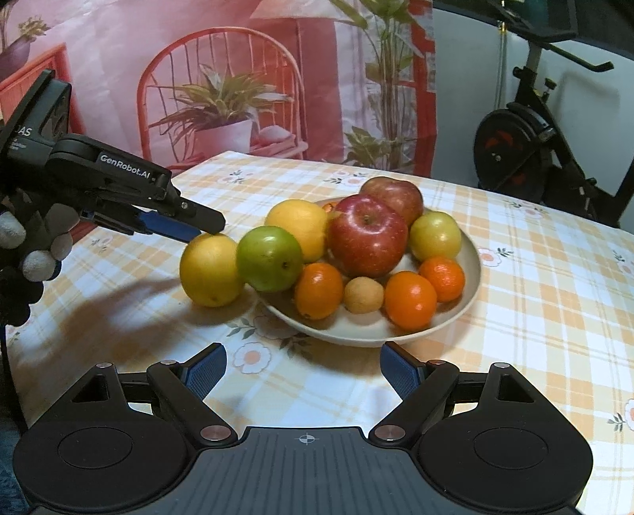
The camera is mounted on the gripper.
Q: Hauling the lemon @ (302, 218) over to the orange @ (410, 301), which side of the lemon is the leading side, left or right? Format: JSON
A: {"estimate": "right"}
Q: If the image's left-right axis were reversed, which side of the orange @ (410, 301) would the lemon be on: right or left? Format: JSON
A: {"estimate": "right"}
